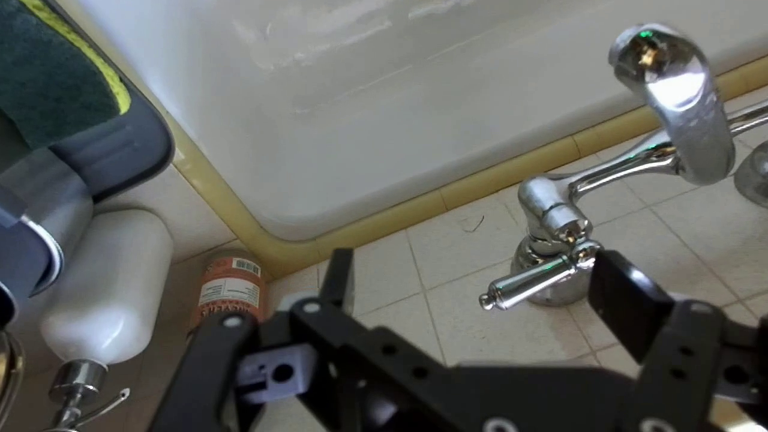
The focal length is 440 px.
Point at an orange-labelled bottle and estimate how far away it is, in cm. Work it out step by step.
Location: (231, 287)
Edge pixels: (200, 292), (265, 285)
Size in pixels = √((265 - 200)² + (292 - 285)²) = 65 px
True size ≈ 6.1 cm
Distance from the camera = focal length · true size / size in pixels = 440 · 6.1 / 65 = 41.3 cm
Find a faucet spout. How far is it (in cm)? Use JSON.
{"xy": [690, 120], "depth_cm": 21.3}
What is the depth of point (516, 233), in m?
0.428
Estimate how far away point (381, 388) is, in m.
0.084
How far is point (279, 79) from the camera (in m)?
0.518
